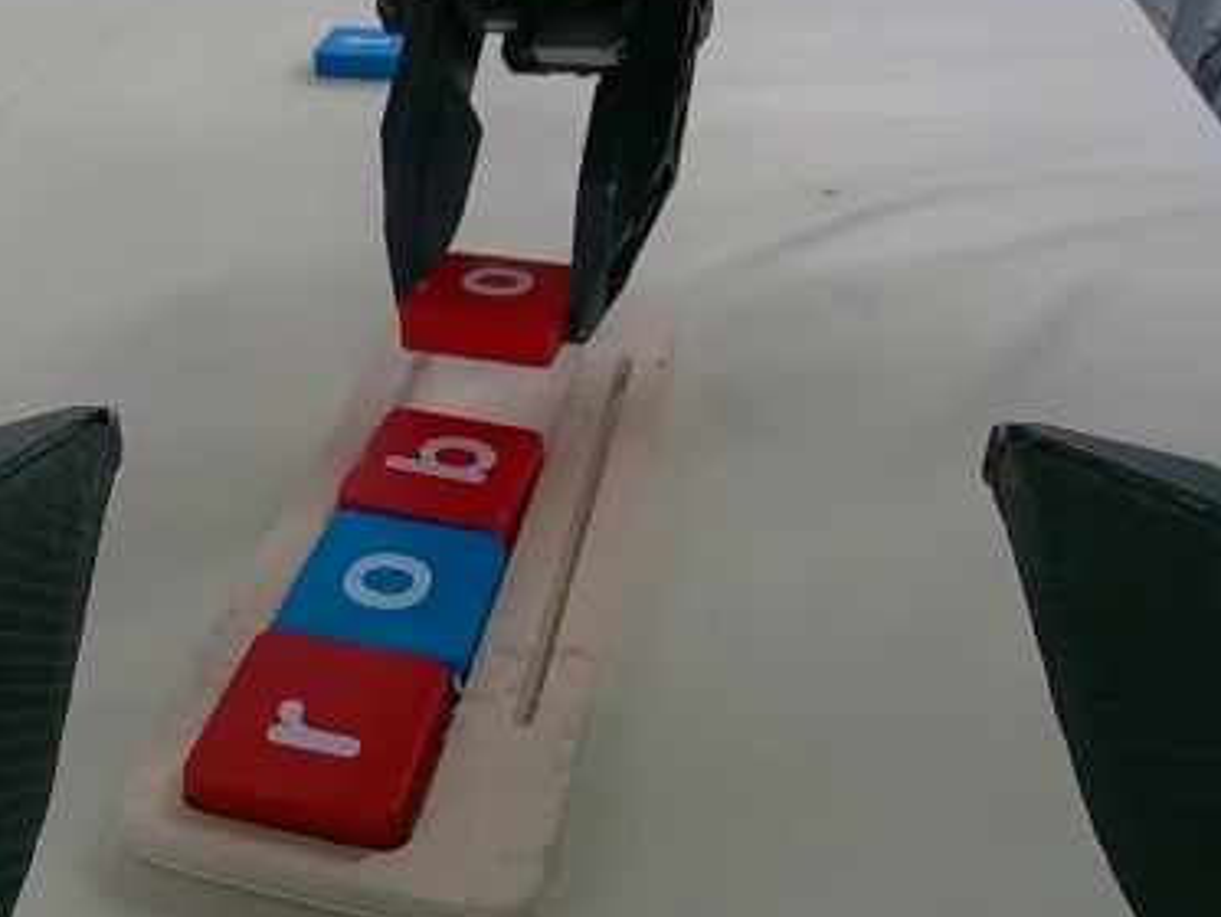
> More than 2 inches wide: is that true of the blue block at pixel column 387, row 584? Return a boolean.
false
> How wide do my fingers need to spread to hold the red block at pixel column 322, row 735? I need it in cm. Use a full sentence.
The physical width of the red block at pixel column 322, row 735 comes out to 3 centimetres.
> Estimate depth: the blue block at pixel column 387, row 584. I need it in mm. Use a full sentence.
From the lens, the blue block at pixel column 387, row 584 is about 195 millimetres away.
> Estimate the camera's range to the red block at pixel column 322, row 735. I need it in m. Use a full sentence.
In camera coordinates, the red block at pixel column 322, row 735 has a depth of 0.17 metres.
